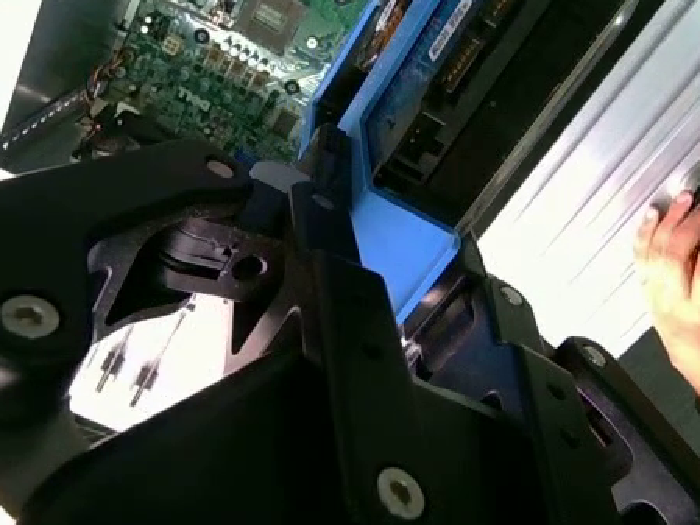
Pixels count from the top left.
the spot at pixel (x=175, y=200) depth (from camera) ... 95 millimeters.
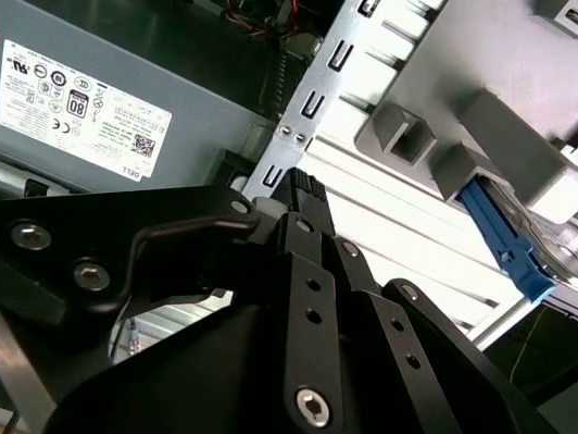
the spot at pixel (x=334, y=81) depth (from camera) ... 172 millimeters.
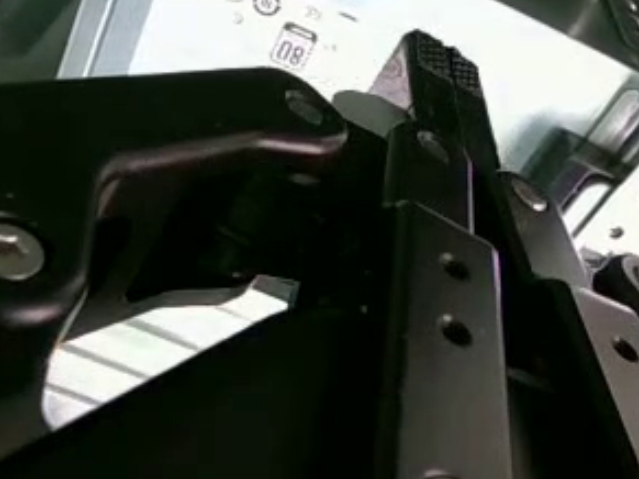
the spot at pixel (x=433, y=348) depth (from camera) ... 80 millimeters.
